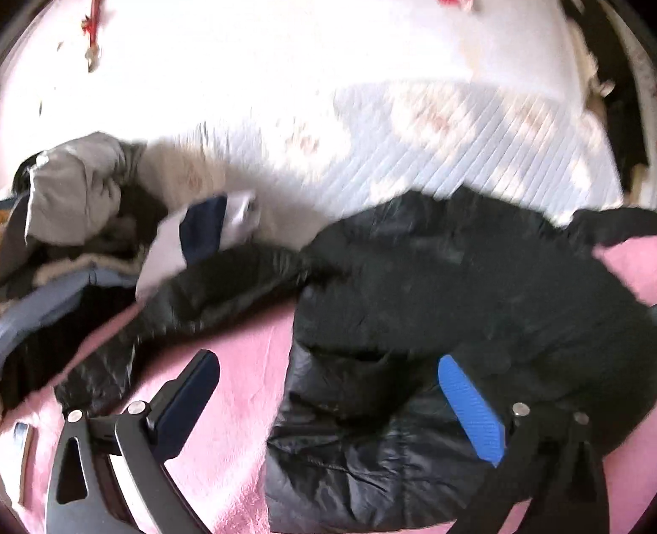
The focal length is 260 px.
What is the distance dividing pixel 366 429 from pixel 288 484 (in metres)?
0.076

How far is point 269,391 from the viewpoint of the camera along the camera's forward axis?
0.228 meters

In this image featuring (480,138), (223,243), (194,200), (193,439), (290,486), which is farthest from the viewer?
(194,200)

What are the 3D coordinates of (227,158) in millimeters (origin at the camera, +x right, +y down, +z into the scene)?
(-249, -270, 573)

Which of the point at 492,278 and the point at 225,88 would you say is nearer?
the point at 492,278

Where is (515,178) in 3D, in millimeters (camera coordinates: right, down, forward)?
(479, -232, 513)

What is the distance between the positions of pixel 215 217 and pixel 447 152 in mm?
523

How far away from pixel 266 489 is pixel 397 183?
1.901ft

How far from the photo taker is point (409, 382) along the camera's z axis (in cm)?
21.0

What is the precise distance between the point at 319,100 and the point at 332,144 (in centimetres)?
12.2

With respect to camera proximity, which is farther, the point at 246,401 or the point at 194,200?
the point at 194,200

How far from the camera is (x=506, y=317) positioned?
0.253 m

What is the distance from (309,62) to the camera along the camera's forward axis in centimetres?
52.9

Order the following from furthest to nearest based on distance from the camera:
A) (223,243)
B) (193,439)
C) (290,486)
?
(223,243), (193,439), (290,486)

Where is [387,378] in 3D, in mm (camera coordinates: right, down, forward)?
(53, 98, 212)

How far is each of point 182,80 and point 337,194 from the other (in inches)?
23.75

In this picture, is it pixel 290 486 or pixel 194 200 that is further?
pixel 194 200

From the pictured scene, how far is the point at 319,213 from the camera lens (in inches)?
22.71

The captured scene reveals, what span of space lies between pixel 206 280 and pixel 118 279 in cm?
26.9

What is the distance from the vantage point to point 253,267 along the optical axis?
0.382m

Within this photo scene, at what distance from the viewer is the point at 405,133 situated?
1.732 ft

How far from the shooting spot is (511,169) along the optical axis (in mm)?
512

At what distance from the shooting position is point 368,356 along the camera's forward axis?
0.244 metres
